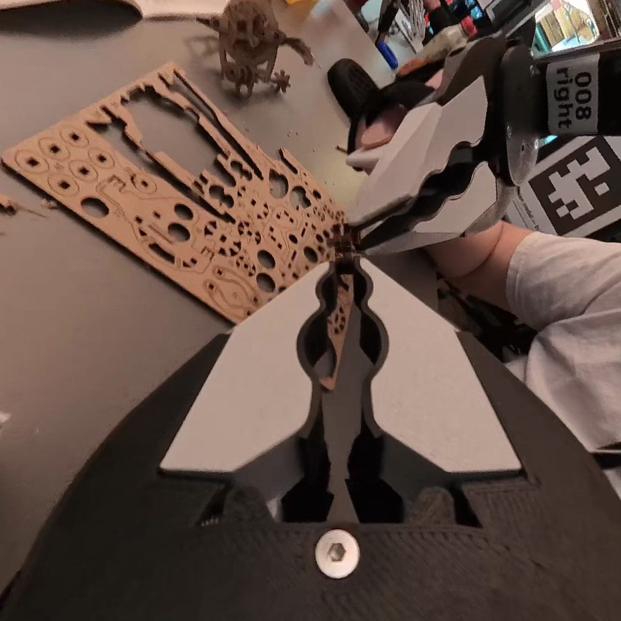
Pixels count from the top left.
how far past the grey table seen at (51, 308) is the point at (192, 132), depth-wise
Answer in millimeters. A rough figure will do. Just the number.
86
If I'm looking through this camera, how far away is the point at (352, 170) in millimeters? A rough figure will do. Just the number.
373
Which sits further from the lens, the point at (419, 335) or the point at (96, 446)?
point at (96, 446)
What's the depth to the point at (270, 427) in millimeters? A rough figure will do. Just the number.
74
